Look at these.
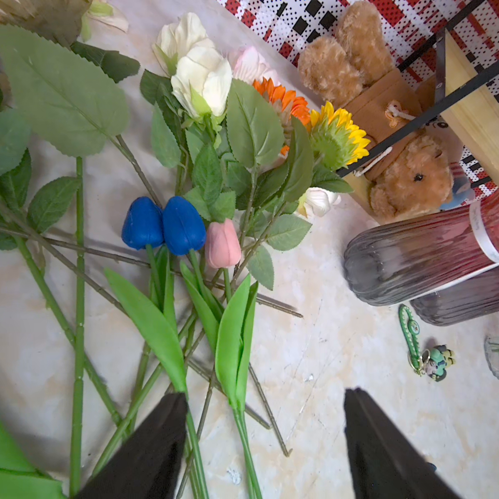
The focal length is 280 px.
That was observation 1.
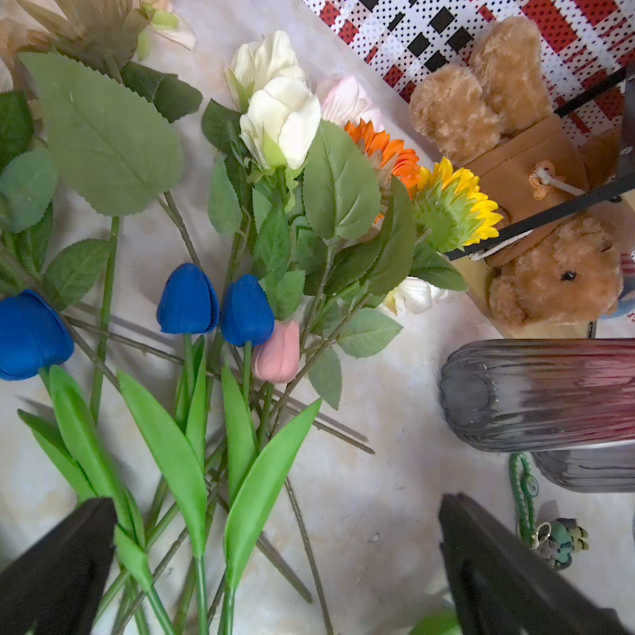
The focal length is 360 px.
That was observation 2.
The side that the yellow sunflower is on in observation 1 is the right.
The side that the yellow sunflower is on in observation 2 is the right.
